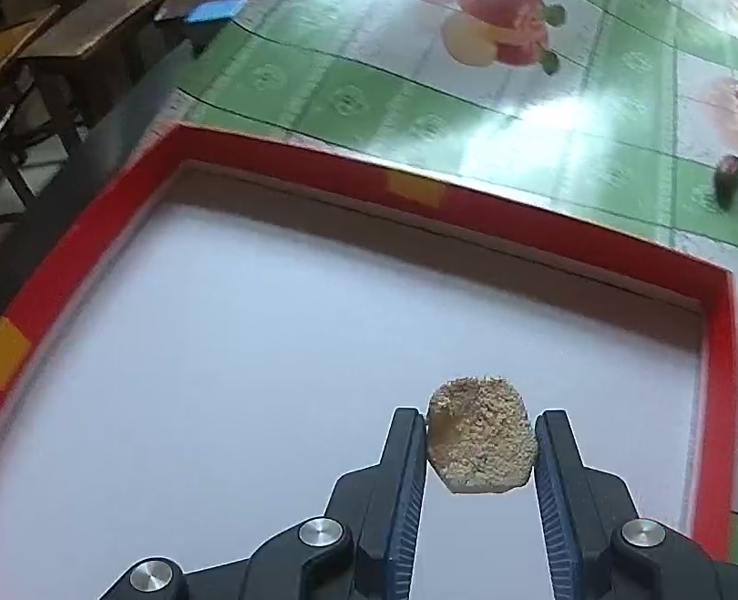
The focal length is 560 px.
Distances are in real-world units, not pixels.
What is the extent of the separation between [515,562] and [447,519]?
0.084 ft

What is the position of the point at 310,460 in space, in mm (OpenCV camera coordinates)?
(-21, 54, 185)

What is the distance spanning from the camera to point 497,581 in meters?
0.156

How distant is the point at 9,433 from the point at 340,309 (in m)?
0.153

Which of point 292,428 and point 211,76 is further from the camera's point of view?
point 211,76

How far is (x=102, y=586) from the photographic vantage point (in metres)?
0.161

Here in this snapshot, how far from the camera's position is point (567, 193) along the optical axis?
262mm

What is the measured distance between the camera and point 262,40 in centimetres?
31.7

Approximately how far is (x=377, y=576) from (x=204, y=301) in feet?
0.562

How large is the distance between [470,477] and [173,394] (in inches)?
5.15

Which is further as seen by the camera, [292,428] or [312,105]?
[312,105]

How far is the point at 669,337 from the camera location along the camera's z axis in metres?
0.205

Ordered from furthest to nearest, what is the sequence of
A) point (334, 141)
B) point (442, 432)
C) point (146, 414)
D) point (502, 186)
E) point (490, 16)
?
1. point (490, 16)
2. point (334, 141)
3. point (502, 186)
4. point (146, 414)
5. point (442, 432)

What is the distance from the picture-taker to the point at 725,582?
0.062 meters

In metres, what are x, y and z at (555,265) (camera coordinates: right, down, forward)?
(0.078, -0.015, 0.228)

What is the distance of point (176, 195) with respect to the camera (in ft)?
0.874

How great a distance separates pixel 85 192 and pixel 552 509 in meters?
0.294

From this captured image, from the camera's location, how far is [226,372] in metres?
0.207

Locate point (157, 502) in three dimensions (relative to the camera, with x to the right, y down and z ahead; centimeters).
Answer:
(-7.7, 6.9, 17.8)

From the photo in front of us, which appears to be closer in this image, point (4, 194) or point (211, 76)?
point (211, 76)

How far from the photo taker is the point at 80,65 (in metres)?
1.023

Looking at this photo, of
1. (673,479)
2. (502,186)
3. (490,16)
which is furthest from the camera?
(490,16)

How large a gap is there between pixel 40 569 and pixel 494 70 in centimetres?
34.1
